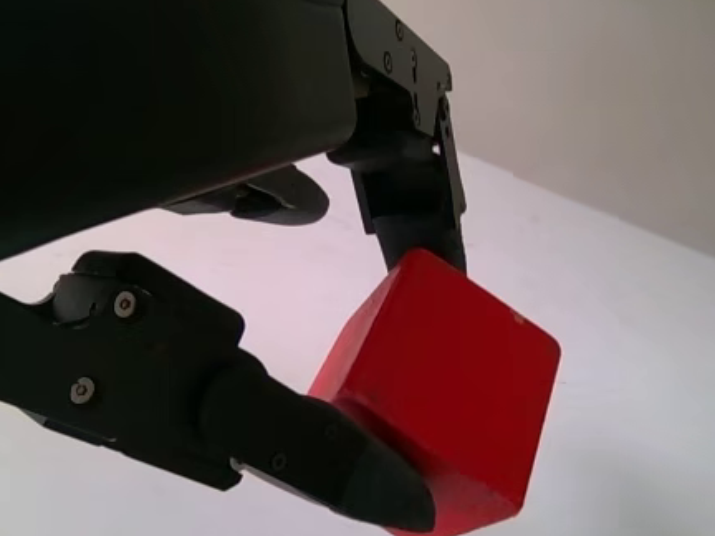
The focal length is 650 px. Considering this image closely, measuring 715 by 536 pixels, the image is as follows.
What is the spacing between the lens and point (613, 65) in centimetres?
48.0

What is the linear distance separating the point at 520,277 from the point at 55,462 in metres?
0.280

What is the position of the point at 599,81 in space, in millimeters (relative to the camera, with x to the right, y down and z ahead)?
(173, -134, 485)

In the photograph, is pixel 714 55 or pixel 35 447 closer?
pixel 35 447

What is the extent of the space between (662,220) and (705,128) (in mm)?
76

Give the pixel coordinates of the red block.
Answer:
(442, 396)

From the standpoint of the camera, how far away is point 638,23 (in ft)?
1.532

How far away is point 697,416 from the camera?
371mm

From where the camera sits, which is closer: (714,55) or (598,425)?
(598,425)

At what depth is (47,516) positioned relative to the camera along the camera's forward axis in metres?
0.182

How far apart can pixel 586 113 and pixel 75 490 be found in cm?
43.5

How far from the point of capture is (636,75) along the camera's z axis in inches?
19.09

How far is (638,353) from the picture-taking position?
1.272ft

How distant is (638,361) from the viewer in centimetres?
38.2

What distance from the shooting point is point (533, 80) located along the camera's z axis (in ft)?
1.575

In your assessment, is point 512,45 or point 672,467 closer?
point 672,467

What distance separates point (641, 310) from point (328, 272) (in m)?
0.216

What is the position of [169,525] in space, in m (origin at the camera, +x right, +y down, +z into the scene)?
(-0.059, 0.081, 0.197)
